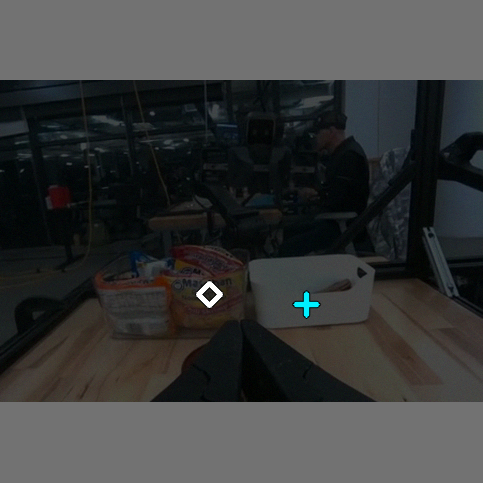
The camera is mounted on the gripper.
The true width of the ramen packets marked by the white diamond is 12 cm.
